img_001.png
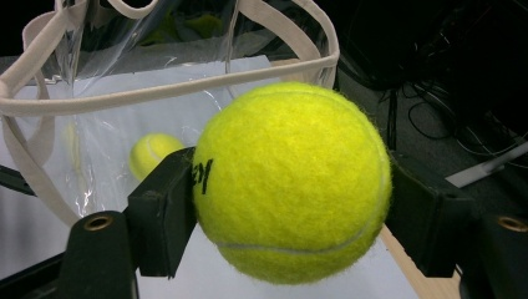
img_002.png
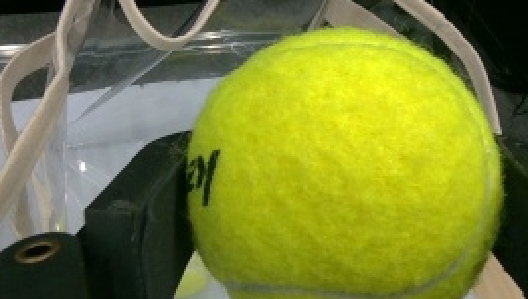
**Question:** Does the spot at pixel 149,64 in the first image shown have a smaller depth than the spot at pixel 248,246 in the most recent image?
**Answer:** No

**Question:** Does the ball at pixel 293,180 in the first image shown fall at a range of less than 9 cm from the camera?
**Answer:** Yes

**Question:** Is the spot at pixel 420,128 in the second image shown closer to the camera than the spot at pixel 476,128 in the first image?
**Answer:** Yes

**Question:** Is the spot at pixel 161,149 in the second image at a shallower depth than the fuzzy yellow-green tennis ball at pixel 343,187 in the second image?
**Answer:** No

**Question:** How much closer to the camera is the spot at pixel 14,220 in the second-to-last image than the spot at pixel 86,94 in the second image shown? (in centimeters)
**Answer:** 13.8

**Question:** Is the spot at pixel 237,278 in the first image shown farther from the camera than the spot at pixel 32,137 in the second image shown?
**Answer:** Yes

